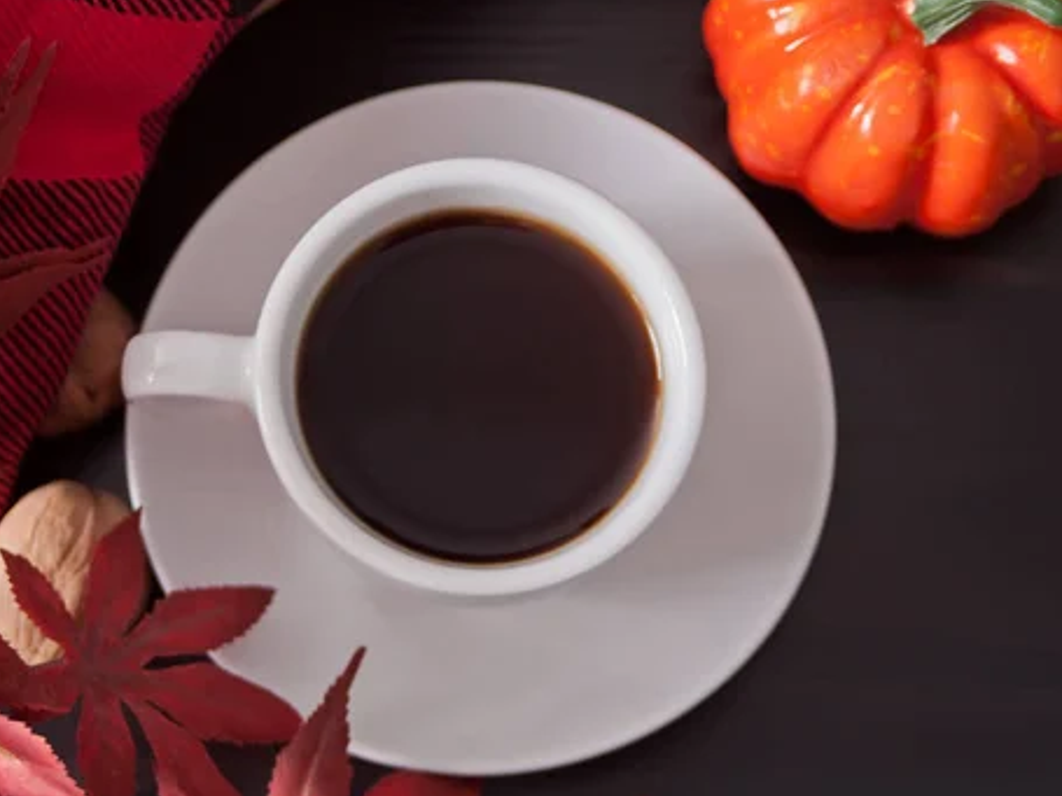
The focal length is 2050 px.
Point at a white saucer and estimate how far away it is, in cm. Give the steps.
Pixel: (589, 622)
Edges: (134, 405), (813, 538)
Apparent size = sqrt((813 - 134)**2 + (538 - 405)**2) = 692 px
Actual size ~ 14.5 cm
Distance = focal length * actual size / apparent size = 2050 * 14.5 / 692 = 43.0 cm
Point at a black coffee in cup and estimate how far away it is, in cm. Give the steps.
Pixel: (479, 388)
Edges: (302, 337), (652, 435)
Apparent size = sqrt((652 - 302)**2 + (435 - 337)**2) = 363 px
Actual size ~ 7.7 cm
Distance = focal length * actual size / apparent size = 2050 * 7.7 / 363 = 43.5 cm
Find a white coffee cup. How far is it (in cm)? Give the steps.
Pixel: (313, 271)
Edges: (127, 355), (701, 369)
Apparent size = sqrt((701 - 127)**2 + (369 - 355)**2) = 574 px
Actual size ~ 11.3 cm
Distance = focal length * actual size / apparent size = 2050 * 11.3 / 574 = 40.4 cm
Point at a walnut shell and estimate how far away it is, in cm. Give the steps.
Pixel: (47, 549)
Edges: (5, 640), (80, 484)
Apparent size = sqrt((80 - 5)**2 + (640 - 484)**2) = 173 px
Actual size ~ 3.7 cm
Distance = focal length * actual size / apparent size = 2050 * 3.7 / 173 = 43.8 cm
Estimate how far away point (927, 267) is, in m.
0.471
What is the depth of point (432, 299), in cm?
44.0
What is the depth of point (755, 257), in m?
0.435
